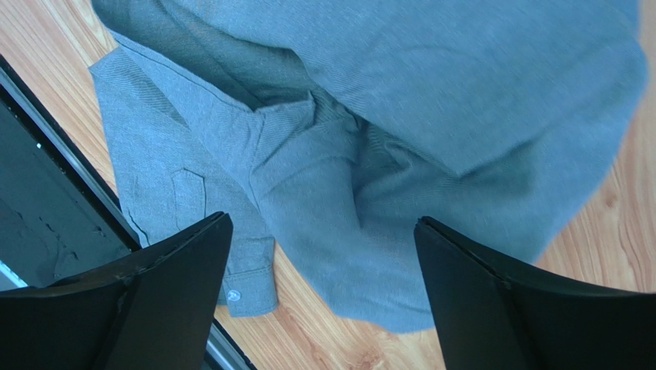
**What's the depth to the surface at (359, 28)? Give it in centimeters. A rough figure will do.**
The depth is 17 cm.

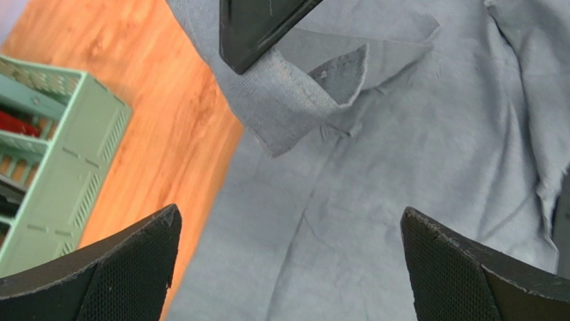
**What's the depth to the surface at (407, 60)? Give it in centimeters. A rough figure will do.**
The depth is 43 cm.

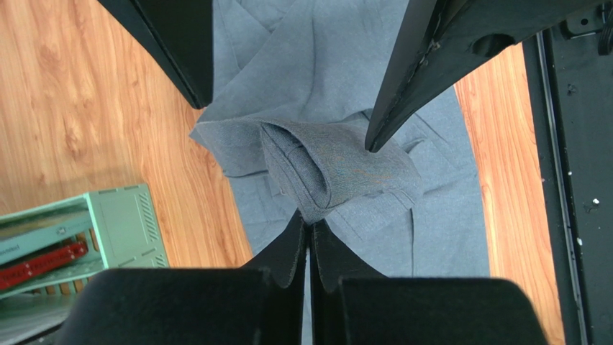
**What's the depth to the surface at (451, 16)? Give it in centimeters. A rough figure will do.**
The depth is 7 cm.

